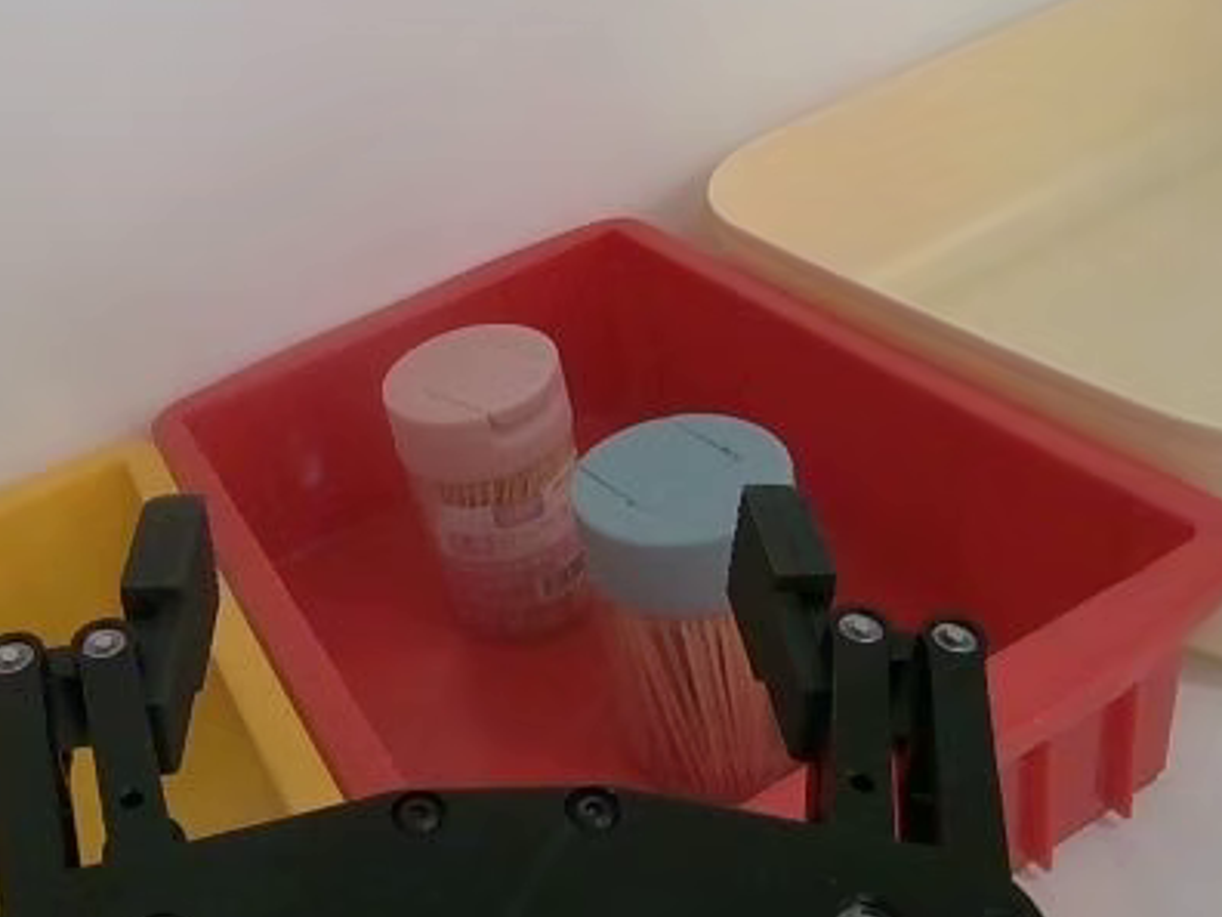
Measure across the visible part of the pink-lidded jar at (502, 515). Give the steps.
Actual size ≈ 9.8 cm
Opposite edges: (460, 329), (530, 635)
Apparent size = √((530 − 460)² + (635 − 329)²) = 314 px
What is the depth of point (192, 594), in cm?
16.4
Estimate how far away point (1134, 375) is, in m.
0.43
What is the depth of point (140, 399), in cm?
40.8
